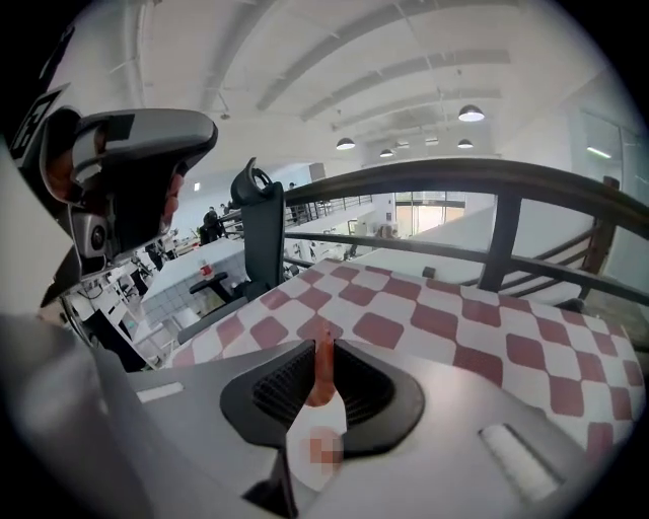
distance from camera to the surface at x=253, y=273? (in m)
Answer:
around 0.771 meters
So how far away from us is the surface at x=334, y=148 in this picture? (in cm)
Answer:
around 456.3 centimeters
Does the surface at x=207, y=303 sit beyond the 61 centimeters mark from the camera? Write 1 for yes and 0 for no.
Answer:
1
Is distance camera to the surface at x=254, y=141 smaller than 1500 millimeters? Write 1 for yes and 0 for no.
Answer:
0
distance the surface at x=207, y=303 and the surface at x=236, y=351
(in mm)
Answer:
around 788 millimeters
